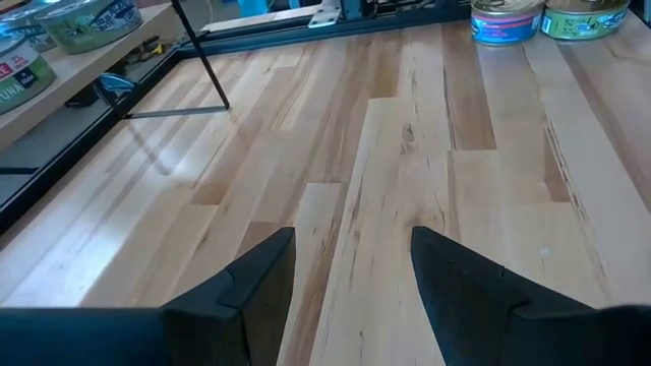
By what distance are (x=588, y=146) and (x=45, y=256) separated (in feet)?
1.760

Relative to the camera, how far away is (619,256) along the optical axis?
0.212 m

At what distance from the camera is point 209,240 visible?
1.005ft

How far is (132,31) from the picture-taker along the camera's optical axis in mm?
326

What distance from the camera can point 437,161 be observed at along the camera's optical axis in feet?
1.016

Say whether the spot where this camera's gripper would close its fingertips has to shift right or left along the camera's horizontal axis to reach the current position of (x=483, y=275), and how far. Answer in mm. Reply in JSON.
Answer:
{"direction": "right", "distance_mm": 24}

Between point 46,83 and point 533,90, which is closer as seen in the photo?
point 46,83

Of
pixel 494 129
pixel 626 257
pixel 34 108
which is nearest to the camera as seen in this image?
pixel 626 257

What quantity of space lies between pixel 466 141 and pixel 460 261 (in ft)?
0.880

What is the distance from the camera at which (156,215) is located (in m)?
0.350

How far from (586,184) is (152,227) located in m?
0.395

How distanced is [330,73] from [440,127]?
8.24 inches

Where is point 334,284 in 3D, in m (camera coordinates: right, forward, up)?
(0.005, 0.247, -0.073)

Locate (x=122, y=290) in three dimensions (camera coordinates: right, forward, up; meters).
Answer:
(-0.182, 0.290, -0.092)

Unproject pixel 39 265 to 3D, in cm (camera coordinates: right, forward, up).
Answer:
(-29.7, 33.6, -8.2)

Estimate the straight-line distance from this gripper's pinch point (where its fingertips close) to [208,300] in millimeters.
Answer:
59

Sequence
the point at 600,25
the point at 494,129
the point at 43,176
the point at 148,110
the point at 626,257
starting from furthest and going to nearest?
the point at 148,110
the point at 43,176
the point at 600,25
the point at 494,129
the point at 626,257

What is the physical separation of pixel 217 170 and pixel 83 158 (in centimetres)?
24.9

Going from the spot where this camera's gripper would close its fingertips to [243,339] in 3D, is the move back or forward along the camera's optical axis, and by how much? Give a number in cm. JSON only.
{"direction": "back", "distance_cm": 5.1}

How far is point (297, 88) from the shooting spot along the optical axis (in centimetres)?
47.4

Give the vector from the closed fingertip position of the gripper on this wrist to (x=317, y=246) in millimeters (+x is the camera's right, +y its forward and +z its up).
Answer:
(-18, 164, -31)

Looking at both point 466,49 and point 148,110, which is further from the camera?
point 148,110

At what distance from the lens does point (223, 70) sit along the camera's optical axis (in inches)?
23.04

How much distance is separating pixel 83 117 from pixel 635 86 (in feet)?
2.350

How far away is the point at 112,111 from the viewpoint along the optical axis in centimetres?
53.3

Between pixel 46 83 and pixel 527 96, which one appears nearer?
pixel 46 83

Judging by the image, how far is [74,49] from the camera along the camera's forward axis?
1.007ft
